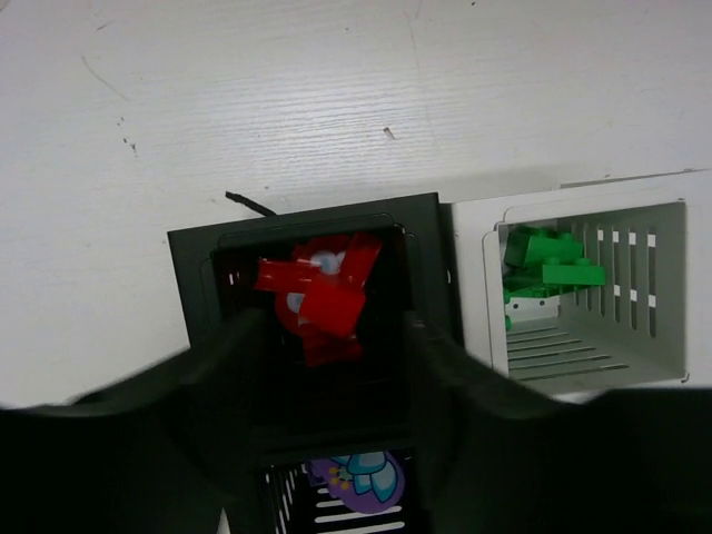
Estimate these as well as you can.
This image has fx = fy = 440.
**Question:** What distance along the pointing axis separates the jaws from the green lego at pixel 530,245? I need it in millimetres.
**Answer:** About 83 millimetres.

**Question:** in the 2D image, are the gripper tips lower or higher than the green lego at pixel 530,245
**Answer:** Lower.

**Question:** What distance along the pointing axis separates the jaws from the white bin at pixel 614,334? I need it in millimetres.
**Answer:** About 35 millimetres.

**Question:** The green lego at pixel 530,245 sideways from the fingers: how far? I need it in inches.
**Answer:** 4.2 inches right.

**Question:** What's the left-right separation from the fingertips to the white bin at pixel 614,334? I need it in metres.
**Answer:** 0.142 metres right.

